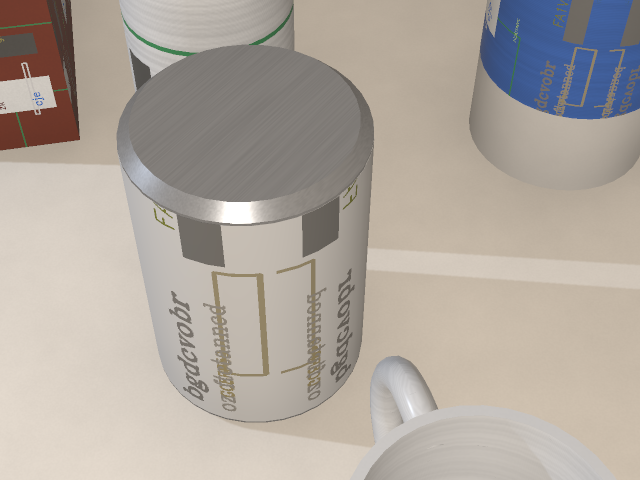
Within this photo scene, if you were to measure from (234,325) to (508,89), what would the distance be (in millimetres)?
163

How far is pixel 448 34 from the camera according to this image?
48.9 cm

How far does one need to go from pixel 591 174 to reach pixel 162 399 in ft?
0.644

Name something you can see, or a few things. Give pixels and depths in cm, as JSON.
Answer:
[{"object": "can", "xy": [251, 226], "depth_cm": 26.8}]

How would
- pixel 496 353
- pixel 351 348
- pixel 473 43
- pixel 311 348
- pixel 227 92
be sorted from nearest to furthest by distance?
1. pixel 227 92
2. pixel 311 348
3. pixel 351 348
4. pixel 496 353
5. pixel 473 43

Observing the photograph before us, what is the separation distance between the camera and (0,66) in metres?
0.402

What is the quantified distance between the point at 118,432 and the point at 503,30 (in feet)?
0.674

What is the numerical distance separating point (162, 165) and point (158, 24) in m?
0.073

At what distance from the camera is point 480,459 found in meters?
0.269

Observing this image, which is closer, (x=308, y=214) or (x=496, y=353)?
(x=308, y=214)

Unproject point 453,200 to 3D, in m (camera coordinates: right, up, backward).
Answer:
(0.055, 0.016, -0.418)

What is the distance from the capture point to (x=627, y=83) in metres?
0.380

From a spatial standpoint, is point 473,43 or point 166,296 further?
point 473,43

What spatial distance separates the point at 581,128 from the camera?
1.296 feet

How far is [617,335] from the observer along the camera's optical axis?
1.225ft

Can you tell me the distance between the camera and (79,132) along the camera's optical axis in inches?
17.40

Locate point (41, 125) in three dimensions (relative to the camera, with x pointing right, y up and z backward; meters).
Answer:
(-0.118, 0.049, -0.429)

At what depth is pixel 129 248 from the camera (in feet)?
1.312
